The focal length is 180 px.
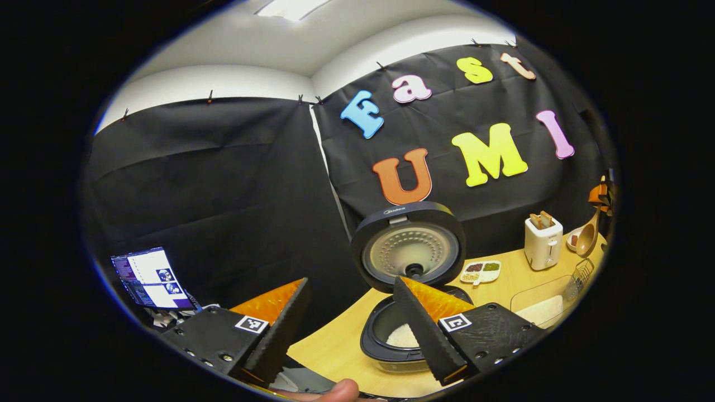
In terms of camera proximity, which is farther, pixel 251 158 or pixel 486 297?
pixel 251 158

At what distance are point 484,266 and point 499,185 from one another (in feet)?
1.333

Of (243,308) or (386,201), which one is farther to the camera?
(386,201)

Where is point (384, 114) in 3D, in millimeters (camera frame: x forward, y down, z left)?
(909, -582, -169)

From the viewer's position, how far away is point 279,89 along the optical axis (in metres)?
1.353

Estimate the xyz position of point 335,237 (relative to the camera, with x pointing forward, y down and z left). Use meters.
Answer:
(1.090, 0.244, 0.118)

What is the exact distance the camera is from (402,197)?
89.4 centimetres

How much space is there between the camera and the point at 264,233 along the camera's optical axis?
2.612ft

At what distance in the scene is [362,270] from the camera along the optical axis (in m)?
0.346

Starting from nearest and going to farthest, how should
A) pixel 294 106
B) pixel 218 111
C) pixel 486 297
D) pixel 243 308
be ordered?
pixel 243 308
pixel 486 297
pixel 218 111
pixel 294 106

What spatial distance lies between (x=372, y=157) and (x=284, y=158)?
1.654 feet

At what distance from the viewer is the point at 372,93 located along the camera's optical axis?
3.037ft

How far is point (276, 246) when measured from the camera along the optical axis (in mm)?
825

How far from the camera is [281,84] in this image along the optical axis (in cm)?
137.9

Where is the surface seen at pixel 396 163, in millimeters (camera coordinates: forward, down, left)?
(902, -235, -218)

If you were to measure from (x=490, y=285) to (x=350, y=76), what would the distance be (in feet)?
6.393

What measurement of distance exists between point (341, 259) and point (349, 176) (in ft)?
1.958

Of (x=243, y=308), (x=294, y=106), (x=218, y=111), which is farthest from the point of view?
(x=294, y=106)

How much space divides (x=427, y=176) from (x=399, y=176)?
5.97 inches

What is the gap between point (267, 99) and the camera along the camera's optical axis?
2.731 feet

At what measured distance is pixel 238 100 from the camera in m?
0.682

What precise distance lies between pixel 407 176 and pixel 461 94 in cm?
61.3

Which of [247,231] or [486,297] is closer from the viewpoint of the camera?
[486,297]
